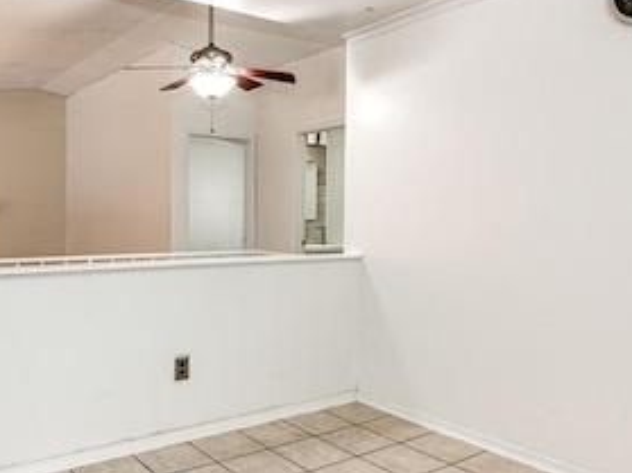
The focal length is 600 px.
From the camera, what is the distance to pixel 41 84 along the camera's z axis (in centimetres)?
726

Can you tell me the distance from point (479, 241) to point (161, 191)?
3423 millimetres

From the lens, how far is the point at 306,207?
19.4ft

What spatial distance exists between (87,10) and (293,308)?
2655 mm

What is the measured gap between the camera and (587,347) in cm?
283

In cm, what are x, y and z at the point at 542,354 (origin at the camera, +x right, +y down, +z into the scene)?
(101, 54, 298)

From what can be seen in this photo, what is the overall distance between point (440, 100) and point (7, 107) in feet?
20.3

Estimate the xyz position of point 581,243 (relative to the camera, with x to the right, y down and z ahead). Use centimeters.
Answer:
(112, 3, 284)

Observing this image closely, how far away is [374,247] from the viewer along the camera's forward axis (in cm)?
371

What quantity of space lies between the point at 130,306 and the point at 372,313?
5.02 feet

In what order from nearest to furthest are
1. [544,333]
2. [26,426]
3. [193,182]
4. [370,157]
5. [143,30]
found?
[26,426], [544,333], [370,157], [143,30], [193,182]

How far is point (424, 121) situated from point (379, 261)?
0.85 metres

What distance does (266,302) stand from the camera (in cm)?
337

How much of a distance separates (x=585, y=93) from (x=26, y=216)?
6.90 meters

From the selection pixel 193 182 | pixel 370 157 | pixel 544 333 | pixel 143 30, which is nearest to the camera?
pixel 544 333

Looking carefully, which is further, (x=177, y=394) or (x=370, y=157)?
(x=370, y=157)

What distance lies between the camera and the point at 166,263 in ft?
9.67

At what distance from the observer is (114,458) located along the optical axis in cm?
276

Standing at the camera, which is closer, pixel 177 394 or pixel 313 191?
pixel 177 394

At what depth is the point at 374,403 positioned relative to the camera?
3725mm

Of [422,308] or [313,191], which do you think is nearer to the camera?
[422,308]

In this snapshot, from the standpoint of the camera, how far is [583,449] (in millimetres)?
2853

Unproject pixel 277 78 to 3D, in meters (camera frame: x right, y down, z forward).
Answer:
(-0.26, -0.97, 3.69)
